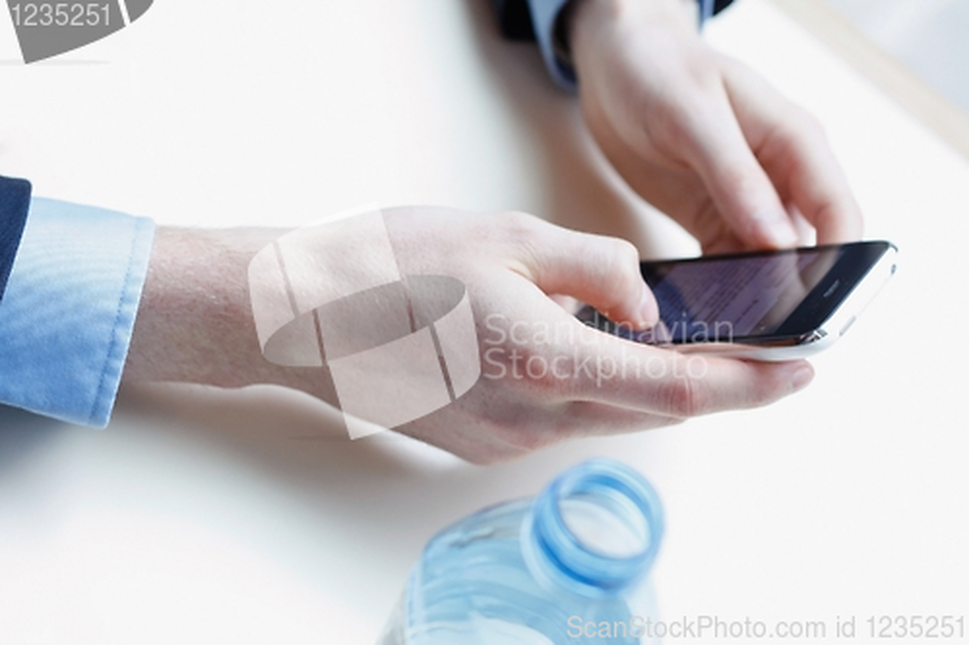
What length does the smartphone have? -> 4.0 inches
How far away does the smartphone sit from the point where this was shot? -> 15.2 inches
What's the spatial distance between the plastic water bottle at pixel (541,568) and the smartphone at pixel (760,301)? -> 5.6 inches
